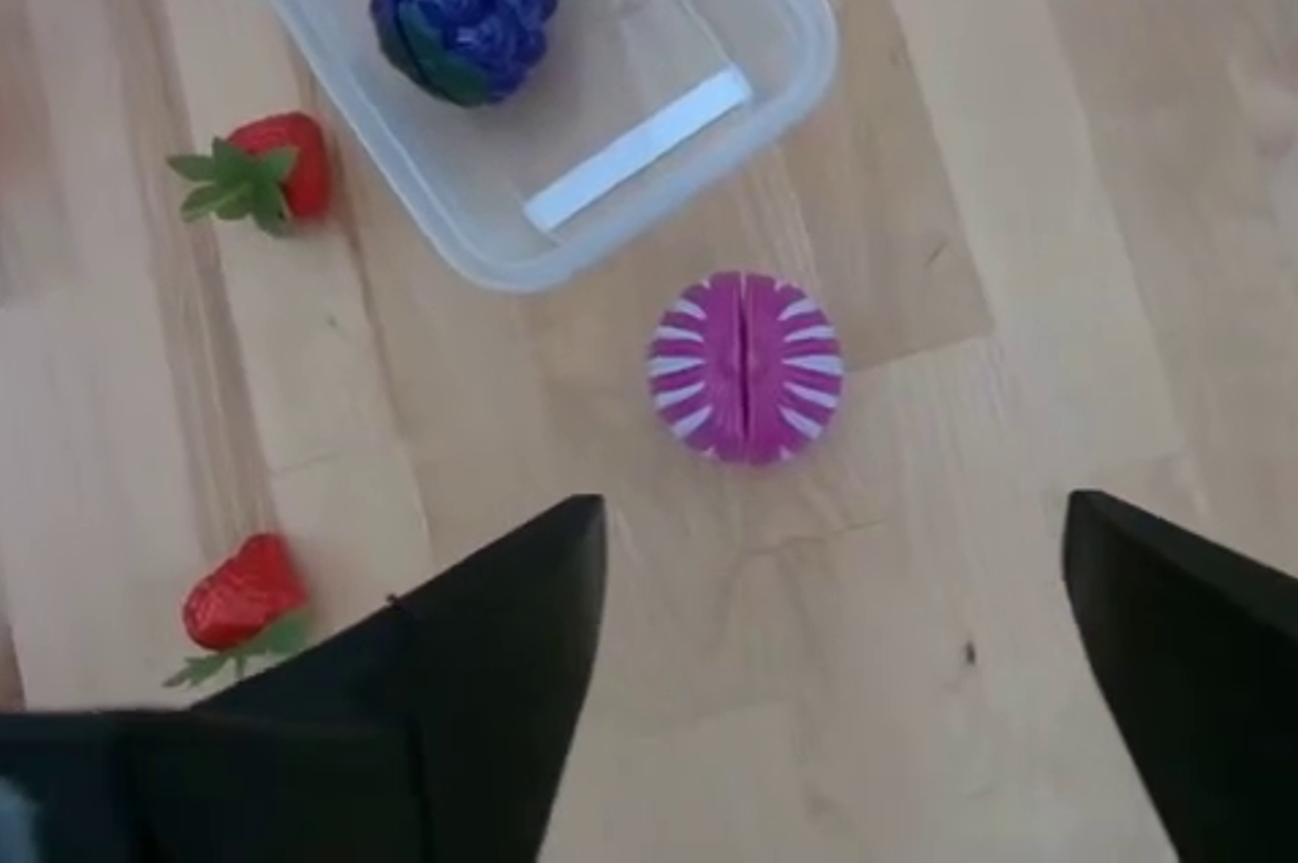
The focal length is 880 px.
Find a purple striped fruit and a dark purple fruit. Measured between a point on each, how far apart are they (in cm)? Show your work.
Purple striped fruit: at (745, 367), depth: about 23.3 cm
Dark purple fruit: at (465, 4), depth: about 24.0 cm
Offset in the image plane: about 12.6 cm
Depth offset = 24.0 - 23.3 = 0.7 cm
Straight-line distance = sqrt(offset in the image plane^2 + depth offset^2) = sqrt(12.6^2 + 0.7^2) = 12.6 cm
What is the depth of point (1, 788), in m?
0.035
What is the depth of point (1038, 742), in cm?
26.0
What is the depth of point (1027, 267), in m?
0.272
